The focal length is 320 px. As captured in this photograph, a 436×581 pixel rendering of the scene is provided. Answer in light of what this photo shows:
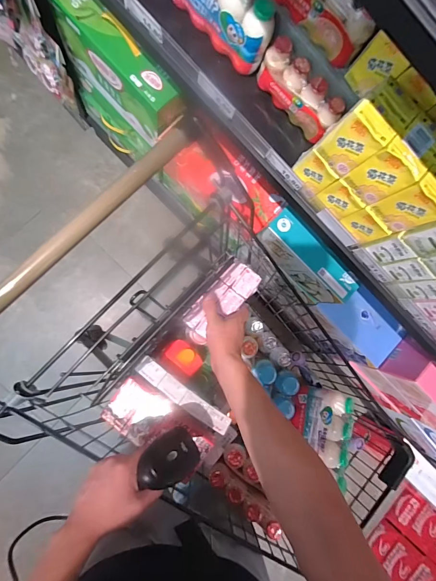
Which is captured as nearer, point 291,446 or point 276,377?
point 291,446

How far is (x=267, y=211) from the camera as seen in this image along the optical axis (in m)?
0.848

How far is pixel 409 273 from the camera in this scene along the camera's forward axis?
0.570 meters

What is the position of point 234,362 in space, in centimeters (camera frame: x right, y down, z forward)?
(2.4, 10.3, 45.1)

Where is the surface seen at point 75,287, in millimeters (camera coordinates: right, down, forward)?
(-553, -12, 1226)

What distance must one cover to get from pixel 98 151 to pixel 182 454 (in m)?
1.213

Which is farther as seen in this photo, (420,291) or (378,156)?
(420,291)

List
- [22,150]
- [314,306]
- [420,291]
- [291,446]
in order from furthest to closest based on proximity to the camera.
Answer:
[22,150] > [314,306] > [420,291] > [291,446]

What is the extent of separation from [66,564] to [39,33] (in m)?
0.995

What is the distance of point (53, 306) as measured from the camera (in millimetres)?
1207

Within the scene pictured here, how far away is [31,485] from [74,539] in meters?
1.044

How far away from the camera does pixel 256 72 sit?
594 millimetres

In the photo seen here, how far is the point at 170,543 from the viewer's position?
1.469 ft

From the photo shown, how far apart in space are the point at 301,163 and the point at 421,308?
1.202ft

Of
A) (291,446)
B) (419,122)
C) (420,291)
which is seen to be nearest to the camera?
(291,446)

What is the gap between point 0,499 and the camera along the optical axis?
1.154 metres

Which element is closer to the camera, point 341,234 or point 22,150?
point 341,234

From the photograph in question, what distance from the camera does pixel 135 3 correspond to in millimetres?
552

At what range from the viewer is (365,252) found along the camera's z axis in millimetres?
610

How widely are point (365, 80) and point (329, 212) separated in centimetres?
21.3

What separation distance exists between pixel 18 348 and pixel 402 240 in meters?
1.271

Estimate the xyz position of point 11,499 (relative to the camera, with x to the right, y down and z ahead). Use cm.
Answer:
(-75.5, 76.4, 115.3)

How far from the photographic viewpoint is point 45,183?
1.203 metres
